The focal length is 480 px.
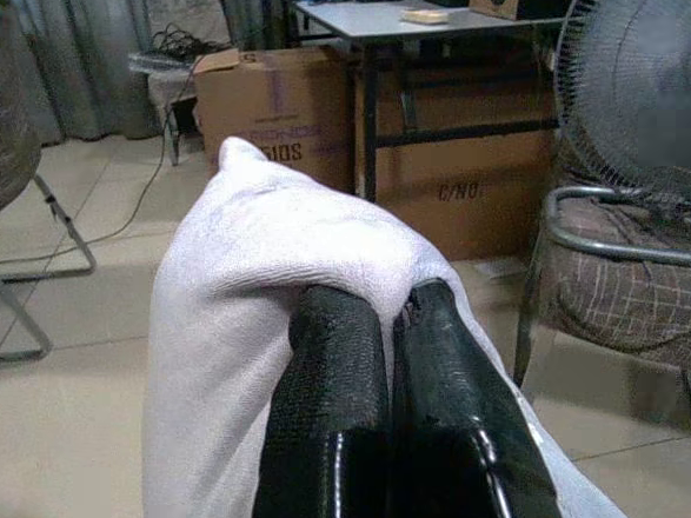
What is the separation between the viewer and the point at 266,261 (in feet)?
0.306

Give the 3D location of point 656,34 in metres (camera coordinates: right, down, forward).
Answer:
(0.407, -0.294, 0.627)

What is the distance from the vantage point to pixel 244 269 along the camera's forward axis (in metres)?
0.096

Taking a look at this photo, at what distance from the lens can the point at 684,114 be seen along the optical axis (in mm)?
642

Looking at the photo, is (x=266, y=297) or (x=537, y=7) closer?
(x=266, y=297)

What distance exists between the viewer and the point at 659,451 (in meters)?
0.908

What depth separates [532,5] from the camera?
0.895 metres

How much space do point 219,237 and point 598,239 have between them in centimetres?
76.9

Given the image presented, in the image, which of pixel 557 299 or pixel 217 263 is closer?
pixel 217 263

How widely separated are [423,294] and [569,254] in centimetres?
74.4

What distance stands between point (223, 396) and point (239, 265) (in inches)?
1.15

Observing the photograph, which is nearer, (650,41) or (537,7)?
(650,41)

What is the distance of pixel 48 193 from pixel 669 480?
61.18 inches

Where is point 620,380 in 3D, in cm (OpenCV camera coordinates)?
(59.9, 26.5, 104.2)

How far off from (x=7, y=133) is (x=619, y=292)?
1215 mm

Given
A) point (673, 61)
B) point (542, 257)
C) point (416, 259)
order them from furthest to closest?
1. point (542, 257)
2. point (673, 61)
3. point (416, 259)

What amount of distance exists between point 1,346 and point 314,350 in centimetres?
142.9

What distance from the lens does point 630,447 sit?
0.913 meters

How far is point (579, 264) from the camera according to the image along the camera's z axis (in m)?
0.726

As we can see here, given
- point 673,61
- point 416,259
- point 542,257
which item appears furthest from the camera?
point 542,257

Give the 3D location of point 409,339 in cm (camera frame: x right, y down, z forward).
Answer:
(1.0, 1.2, 7.3)

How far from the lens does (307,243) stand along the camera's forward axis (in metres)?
0.092

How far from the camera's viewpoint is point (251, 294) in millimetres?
97
